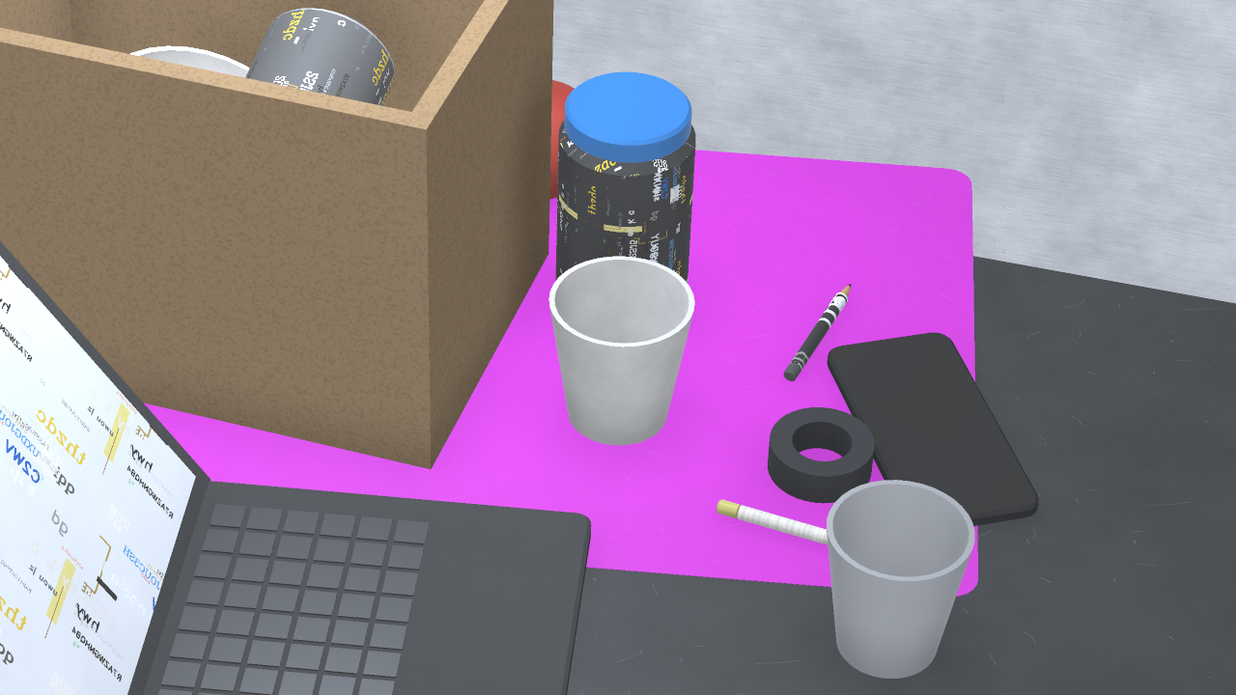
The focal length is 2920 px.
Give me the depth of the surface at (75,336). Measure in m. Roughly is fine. 1.5 meters.
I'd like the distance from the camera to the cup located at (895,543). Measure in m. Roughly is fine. 1.5 meters.
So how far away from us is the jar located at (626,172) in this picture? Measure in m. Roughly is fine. 1.6 meters.
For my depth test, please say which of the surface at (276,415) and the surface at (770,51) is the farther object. The surface at (770,51).
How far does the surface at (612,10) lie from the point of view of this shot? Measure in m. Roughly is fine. 2.1 meters.
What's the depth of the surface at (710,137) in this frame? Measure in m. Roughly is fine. 2.1 meters.
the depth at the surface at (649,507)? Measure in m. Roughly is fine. 1.5 meters.
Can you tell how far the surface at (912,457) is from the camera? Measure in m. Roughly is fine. 1.6 meters.
